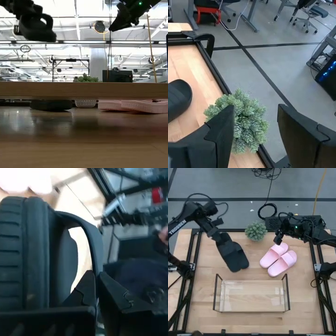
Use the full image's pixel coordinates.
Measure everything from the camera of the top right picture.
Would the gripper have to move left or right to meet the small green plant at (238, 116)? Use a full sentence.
To grasp the small green plant at (238, 116), the jaws have to slide left.
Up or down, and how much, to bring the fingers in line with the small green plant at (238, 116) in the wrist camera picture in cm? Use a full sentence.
In the wrist view, the vertical jog that puts the tool tip in line with the small green plant at (238, 116) is 12 cm down.
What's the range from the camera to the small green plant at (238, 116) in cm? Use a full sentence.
The picture puts the small green plant at (238, 116) at a depth of 32 cm.
